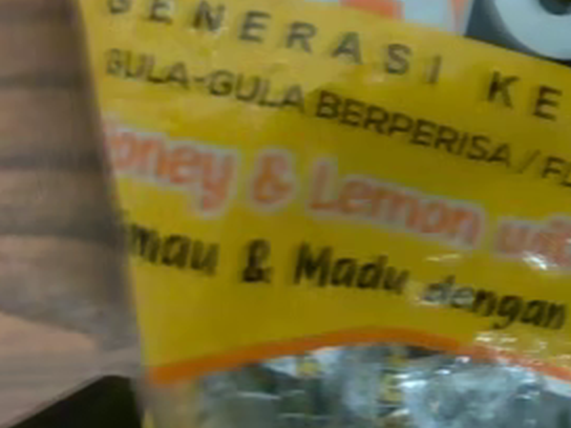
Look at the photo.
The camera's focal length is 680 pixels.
Q: I want the one farther from the camera, point (97, 311) or point (345, 351). Answer in a sentence.
A: Comparing how far point (97, 311) and point (345, 351) are from the camera, the farther is point (97, 311).
Q: how far away is point (322, 19) from the camera in this shot
Report lengths in m. Answer in a sentence.
A: The estimated depth of point (322, 19) from the camera is 0.075 metres.
Q: Give me the range from the camera to point (282, 261). Report lengths in m. Tell me briefly.
A: The camera sees point (282, 261) at a depth of 0.080 metres.
Q: distance from camera to point (485, 22) in m? Tell me briefly.
A: From the lens, point (485, 22) is about 0.073 metres away.
Q: Tell me the distance from the camera to point (145, 66). Report lengths in m. Tell me briefly.
A: Point (145, 66) sits 0.079 metres from the camera.
Q: Find the distance between point (97, 311) and point (322, 19). Report lengths in m. Tell me briefly.
A: The Euclidean distance from point (97, 311) to point (322, 19) measures 0.070 metres.
Q: What depth would a depth sensor at the camera report for point (490, 254) in m? Tell me briefly.
A: The camera sees point (490, 254) at a depth of 0.076 metres.
